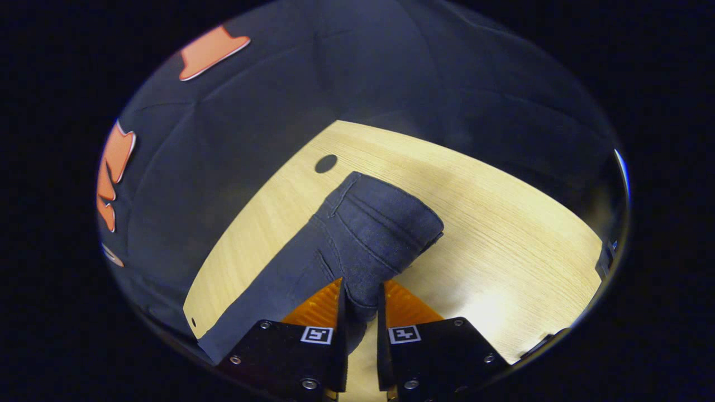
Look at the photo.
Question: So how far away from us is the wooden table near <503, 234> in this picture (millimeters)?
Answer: around 136 mm

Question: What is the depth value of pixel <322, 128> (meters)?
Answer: around 0.458 m

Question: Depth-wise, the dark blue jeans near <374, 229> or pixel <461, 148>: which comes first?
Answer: the dark blue jeans near <374, 229>

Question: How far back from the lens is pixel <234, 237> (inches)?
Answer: around 14.2 in

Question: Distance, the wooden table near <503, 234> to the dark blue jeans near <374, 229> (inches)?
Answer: around 5.3 in

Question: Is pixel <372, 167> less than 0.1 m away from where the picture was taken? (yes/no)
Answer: no

